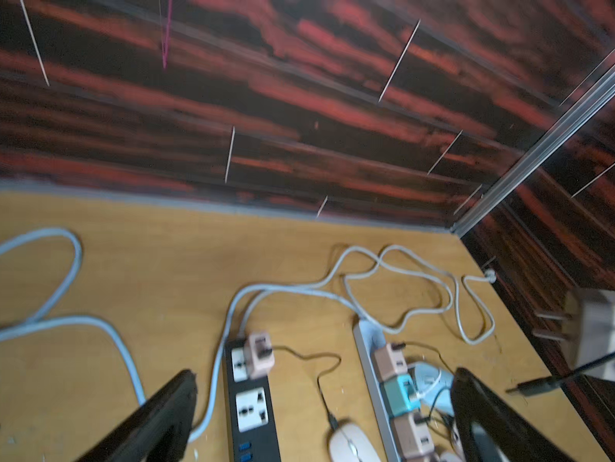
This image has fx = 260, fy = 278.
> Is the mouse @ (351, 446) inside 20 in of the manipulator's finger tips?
Yes.
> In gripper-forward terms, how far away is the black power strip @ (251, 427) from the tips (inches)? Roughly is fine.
4
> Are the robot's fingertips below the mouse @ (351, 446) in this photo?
No.
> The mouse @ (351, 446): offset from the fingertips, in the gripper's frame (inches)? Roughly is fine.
right: 2, then down: 11, then forward: 5
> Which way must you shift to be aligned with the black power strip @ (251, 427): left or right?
left
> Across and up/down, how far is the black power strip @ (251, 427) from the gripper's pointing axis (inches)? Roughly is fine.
left: 3, then down: 9
